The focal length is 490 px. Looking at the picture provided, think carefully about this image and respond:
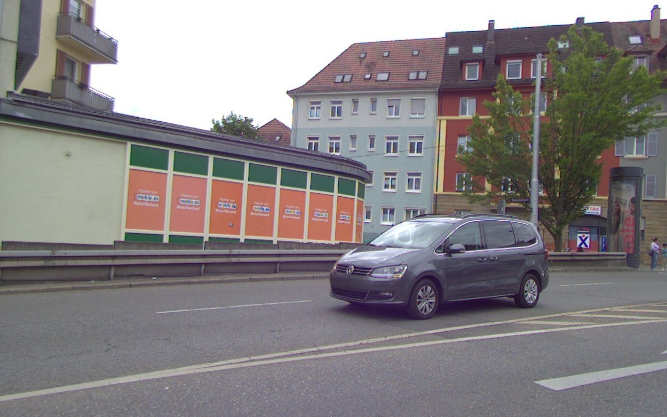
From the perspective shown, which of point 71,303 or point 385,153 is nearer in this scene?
point 71,303

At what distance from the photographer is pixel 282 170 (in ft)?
51.2

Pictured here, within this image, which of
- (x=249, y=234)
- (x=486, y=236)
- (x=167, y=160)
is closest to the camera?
(x=486, y=236)

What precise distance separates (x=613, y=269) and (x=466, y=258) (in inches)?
600

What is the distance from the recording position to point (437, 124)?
150 ft

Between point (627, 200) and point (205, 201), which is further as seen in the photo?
point (627, 200)

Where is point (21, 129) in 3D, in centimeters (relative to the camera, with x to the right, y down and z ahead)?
(-718, -175, 1105)

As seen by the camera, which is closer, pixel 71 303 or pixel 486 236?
pixel 71 303

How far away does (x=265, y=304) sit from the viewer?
26.7ft

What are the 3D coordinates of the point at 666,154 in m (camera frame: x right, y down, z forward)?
(26.52, -4.09, 41.12)

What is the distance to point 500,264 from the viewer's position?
9192 mm

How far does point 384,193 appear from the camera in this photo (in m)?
46.5

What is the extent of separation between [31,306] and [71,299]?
2.72 ft

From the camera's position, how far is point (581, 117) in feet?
79.6

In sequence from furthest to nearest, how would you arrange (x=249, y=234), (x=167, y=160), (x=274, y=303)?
(x=249, y=234) > (x=167, y=160) > (x=274, y=303)

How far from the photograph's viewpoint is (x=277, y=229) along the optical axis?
50.8 ft

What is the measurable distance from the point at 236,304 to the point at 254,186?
7.12m

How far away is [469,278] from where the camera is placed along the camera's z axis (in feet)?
28.4

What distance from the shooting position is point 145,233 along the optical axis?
1281 cm

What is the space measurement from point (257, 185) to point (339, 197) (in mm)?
3380

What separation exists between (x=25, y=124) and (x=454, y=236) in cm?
978

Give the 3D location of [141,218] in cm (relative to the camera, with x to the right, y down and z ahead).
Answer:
(-505, 26, 1279)

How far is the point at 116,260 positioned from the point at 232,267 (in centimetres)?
283
